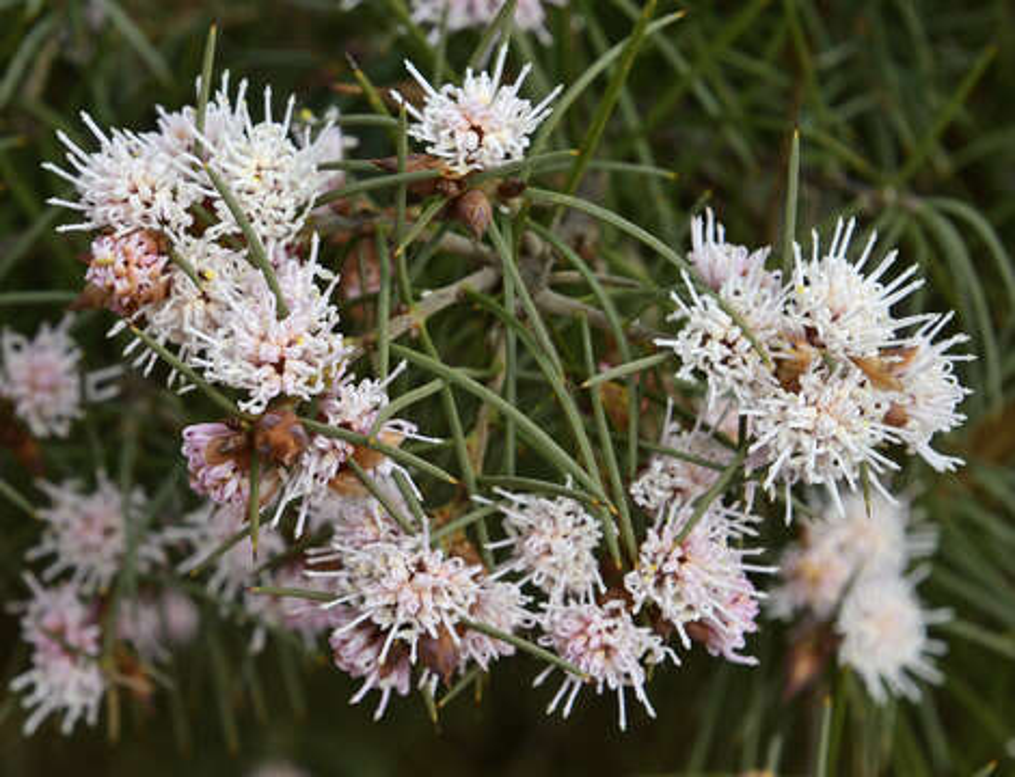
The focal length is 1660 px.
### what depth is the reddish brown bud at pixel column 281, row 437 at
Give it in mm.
237 mm

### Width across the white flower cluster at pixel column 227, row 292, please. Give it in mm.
48 mm

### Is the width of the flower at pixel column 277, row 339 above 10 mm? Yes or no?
yes

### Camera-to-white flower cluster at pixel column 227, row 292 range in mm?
246 mm

